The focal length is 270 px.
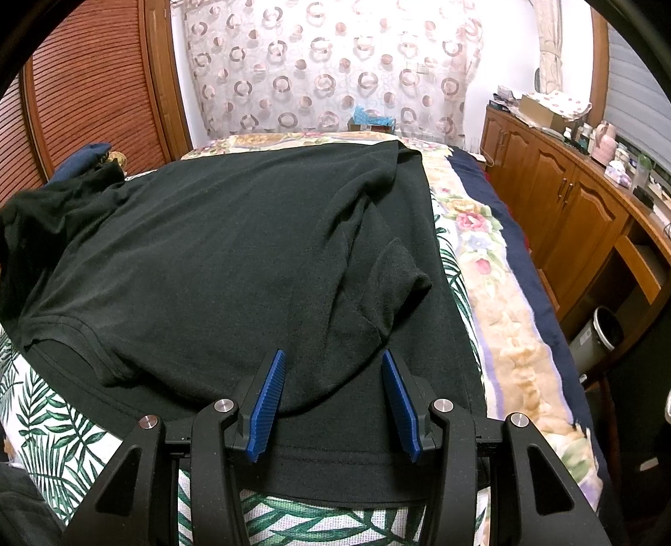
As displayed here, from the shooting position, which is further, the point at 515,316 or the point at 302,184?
the point at 515,316

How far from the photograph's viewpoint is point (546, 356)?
376 mm

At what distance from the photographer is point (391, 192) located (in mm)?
231

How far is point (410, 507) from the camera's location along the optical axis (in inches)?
2.84

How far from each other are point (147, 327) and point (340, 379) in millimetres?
121

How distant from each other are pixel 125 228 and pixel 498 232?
0.820m

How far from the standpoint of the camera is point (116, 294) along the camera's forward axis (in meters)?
0.152

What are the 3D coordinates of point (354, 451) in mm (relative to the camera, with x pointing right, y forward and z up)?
(8, 91, -72)

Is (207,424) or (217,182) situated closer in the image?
(207,424)

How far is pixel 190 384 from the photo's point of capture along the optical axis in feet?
0.351

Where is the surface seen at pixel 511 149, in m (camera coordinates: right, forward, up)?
(1.118, 1.294, 0.809)

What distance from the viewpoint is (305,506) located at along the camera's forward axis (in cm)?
7.3

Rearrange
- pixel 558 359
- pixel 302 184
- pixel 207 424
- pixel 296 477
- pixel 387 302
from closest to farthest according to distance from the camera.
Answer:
pixel 207 424, pixel 296 477, pixel 387 302, pixel 302 184, pixel 558 359

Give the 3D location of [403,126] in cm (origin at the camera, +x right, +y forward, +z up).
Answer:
(49.9, 172.2, 109.2)

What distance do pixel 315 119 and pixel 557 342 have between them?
6.730 feet

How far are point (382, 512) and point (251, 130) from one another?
2.348 m

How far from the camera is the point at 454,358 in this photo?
0.380ft

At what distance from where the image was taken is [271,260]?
0.171 meters

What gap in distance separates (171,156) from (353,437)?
1.583 m

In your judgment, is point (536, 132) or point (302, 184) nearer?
point (302, 184)

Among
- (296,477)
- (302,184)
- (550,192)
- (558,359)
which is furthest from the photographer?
(550,192)

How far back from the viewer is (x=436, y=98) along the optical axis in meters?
1.526

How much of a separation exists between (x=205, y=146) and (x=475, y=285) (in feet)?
4.674
